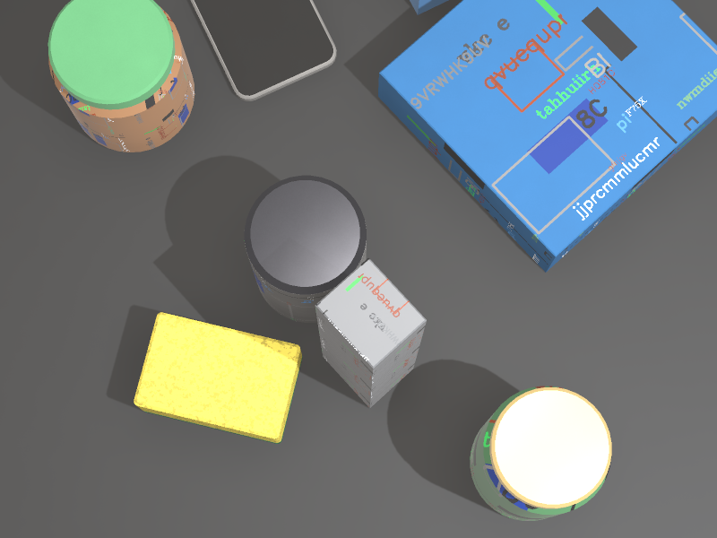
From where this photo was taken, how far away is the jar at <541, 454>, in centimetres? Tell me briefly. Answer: The depth is 84.3 centimeters.
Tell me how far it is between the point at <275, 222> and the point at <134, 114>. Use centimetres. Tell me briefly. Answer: The distance is about 12.2 centimeters.
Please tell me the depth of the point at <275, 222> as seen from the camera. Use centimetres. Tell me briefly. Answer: 89.1 centimeters from the camera.
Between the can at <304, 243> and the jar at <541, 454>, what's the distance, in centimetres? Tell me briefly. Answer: That's roughly 18.8 centimeters.
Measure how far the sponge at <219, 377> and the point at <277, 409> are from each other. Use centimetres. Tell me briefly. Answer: Approximately 4.2 centimeters.
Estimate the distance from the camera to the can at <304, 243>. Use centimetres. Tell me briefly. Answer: Its depth is about 88.8 centimeters.
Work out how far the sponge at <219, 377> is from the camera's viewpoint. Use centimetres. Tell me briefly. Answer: Roughly 94.1 centimeters.
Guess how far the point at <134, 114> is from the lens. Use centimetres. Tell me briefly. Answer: Approximately 93.2 centimeters.
